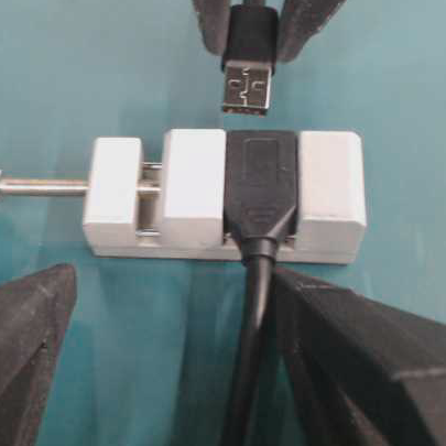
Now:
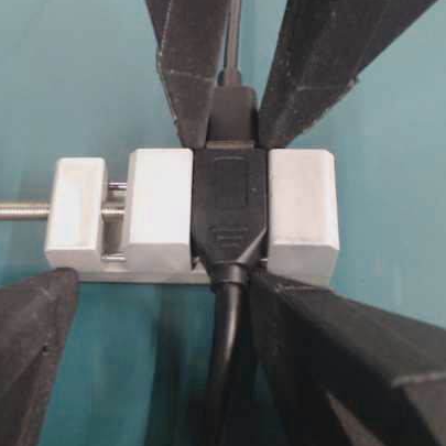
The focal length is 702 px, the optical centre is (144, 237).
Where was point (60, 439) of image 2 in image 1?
[104, 370]
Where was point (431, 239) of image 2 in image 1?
out of view
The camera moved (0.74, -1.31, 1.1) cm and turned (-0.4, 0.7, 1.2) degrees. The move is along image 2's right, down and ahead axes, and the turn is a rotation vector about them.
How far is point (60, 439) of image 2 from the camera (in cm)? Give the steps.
Same point in image 1: (104, 370)
Lens distortion: small
Corrected for the turn = (104, 370) rotated by (0.4, -0.7, -1.2) degrees = (98, 366)
Shift in y = 366 - 439 = -73 px
Pixels from centre = 366 - 237 = 129 px
Depth = (focal length * move down - pixels from centre * move ahead) / shift = (702 * (-1.31) - 129 * 1.1) / (-73) = (-919.62 - 141.9) / (-73) = -1061.52 / (-73) = 14.5 cm
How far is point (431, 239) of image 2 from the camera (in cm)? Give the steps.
Same point in image 1: out of view, so can't triangulate
Depth: about 15.7 cm
